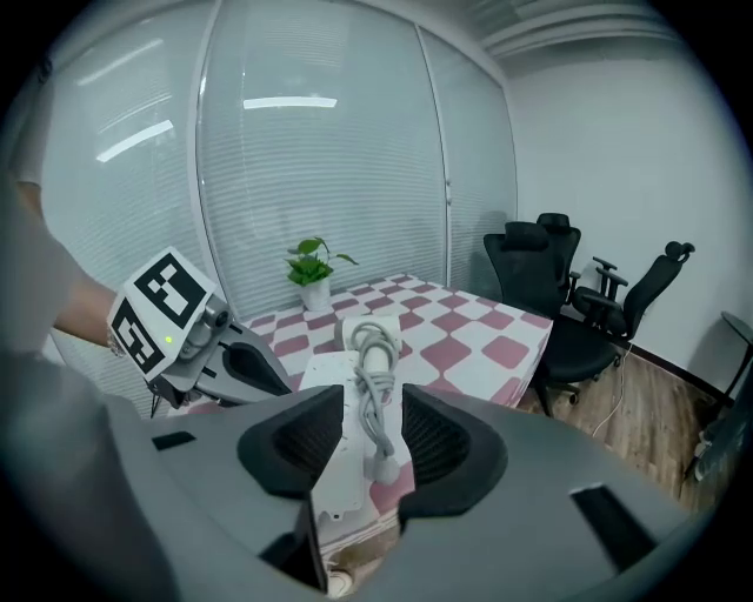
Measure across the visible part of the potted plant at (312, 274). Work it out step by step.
Actual size ≈ 12.8 cm
Edges: (288, 278), (331, 272)
Apparent size = √((331 − 288)² + (278 − 272)²) = 43 px
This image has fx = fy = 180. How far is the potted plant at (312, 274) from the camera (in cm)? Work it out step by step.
Depth = focal length × actual size / apparent size = 180 × 12.8 / 43 = 53.6 cm
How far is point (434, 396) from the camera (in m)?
0.086
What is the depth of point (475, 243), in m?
1.122
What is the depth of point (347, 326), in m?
0.305
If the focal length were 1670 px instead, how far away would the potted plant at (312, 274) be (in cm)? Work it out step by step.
Depth = focal length × actual size / apparent size = 1670 × 12.8 / 43 = 497.1 cm
